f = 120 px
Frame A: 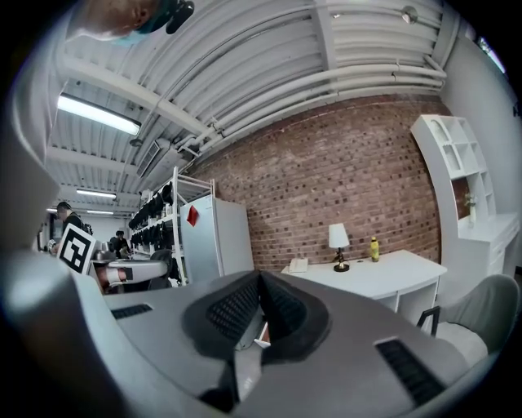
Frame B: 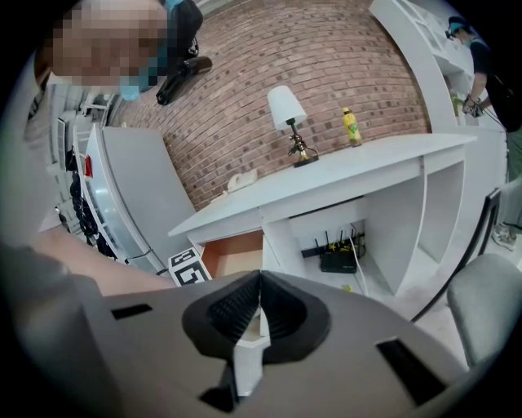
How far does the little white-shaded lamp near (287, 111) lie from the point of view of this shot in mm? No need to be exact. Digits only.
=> 440
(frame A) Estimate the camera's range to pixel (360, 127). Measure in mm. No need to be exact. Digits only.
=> 1029
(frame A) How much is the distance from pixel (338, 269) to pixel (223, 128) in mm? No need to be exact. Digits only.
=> 2094
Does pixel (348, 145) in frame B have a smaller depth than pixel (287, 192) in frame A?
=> yes
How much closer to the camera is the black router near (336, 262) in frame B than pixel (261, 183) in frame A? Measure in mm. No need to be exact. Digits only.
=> 724
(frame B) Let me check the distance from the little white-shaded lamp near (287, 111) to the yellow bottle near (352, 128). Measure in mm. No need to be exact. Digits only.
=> 353
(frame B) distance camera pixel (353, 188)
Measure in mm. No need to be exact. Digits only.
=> 262
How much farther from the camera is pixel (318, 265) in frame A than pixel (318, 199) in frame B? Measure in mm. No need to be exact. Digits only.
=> 790
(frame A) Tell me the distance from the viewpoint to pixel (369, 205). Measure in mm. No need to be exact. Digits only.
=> 969
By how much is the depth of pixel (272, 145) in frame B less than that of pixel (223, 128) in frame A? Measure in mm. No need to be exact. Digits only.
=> 750
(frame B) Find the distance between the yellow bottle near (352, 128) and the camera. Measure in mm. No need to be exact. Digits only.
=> 484
